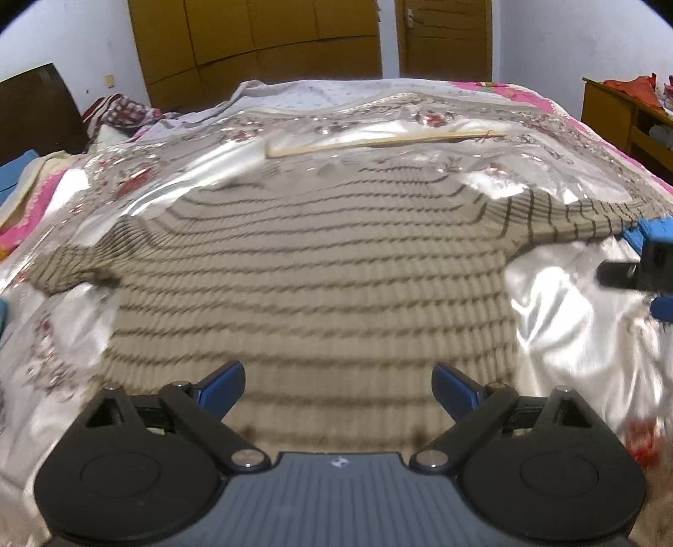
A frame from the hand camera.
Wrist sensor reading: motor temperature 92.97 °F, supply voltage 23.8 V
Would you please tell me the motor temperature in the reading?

The motor temperature is 92.97 °F.

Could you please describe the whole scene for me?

A striped, long-sleeved top is spread out on a bed with a shiny, silvery flowered cover, in a room with pale walls. A thin stick lies just beyond the top, and there is a brown door in the background. The black and blue gripper is in the foreground.

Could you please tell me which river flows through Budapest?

The Danube flows through Budapest.

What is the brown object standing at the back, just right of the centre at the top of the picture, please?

A door

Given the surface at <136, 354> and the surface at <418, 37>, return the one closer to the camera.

the surface at <136, 354>

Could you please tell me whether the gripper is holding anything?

No, the gripper's fingers are open and nothing appears to be held between them.

